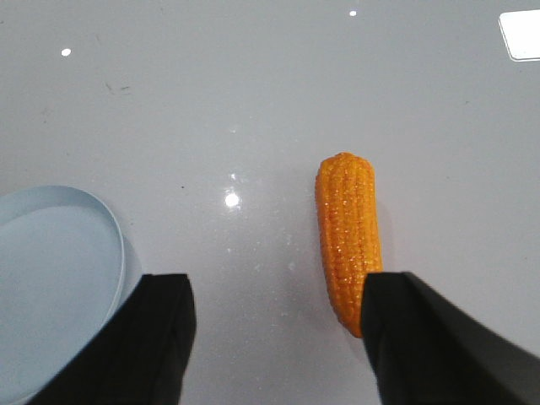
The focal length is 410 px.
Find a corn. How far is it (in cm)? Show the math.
Location: (346, 176)
Endpoints: (342, 153), (358, 337)
Apparent span = √((358 - 342)² + (337 - 153)²) = 185 px
True span ≈ 13.5 cm
Depth = focal length · true span / apparent span = 410 · 13.5 / 185 = 29.9 cm
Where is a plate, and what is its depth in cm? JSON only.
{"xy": [62, 270], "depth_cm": 35.5}
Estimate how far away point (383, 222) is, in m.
0.334
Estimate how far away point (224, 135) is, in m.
0.406
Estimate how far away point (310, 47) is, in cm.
45.0
